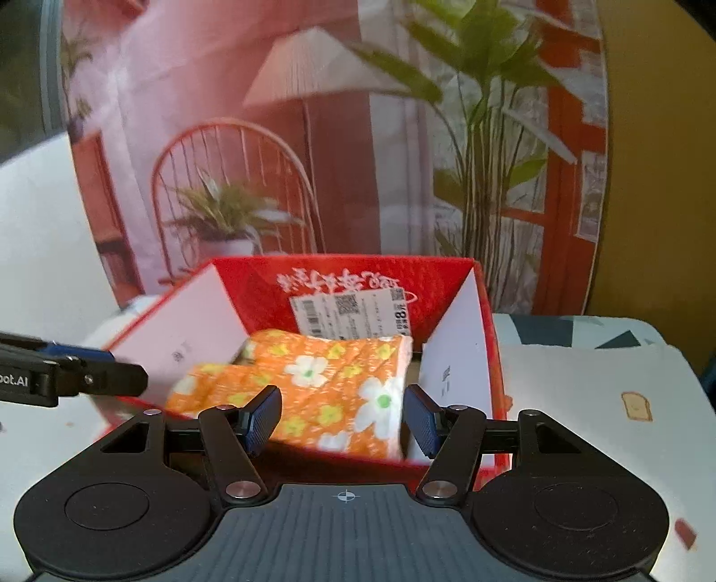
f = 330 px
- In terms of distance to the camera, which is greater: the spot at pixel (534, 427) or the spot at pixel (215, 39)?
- The spot at pixel (215, 39)
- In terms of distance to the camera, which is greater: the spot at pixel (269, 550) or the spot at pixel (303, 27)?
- The spot at pixel (303, 27)
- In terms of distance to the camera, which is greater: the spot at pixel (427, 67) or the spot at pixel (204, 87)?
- The spot at pixel (204, 87)
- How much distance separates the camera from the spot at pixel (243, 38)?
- 428 millimeters
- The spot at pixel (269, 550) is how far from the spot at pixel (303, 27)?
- 623 millimeters
